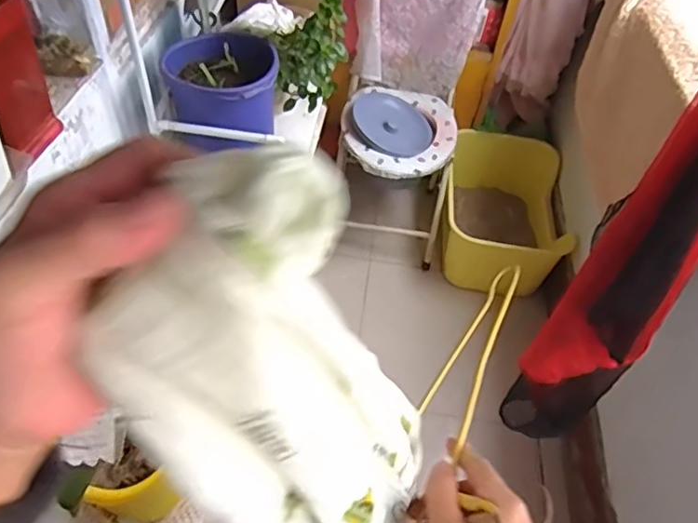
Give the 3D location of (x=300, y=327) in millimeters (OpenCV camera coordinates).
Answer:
(-17, 24, 215)

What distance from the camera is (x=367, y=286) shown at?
192.7cm

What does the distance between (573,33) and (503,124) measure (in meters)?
0.50

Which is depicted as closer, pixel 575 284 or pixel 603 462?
pixel 575 284

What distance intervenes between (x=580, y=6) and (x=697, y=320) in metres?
1.08

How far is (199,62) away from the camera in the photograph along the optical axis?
123.8 centimetres

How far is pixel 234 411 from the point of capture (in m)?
0.23

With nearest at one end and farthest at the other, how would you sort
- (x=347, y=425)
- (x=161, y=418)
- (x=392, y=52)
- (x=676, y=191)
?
(x=161, y=418), (x=347, y=425), (x=676, y=191), (x=392, y=52)

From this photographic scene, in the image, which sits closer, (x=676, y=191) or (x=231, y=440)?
(x=231, y=440)

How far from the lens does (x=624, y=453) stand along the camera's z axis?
4.362ft

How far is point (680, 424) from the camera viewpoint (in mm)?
1160

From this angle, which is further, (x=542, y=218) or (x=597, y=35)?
(x=542, y=218)

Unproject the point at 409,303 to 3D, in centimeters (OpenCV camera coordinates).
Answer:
(19.6, 13.7, 193.1)

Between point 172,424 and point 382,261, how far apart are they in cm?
175.1

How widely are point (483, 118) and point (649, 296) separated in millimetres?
1680

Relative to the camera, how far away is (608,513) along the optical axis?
136.4 centimetres

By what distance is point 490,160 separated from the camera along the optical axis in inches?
92.87

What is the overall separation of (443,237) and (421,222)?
31.2 centimetres

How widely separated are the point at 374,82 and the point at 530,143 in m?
0.72

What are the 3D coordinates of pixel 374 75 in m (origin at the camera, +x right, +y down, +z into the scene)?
(0.083, -0.600, 1.900)

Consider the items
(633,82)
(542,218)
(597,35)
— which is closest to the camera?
(633,82)

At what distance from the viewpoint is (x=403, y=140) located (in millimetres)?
1765

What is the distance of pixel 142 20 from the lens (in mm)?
1246
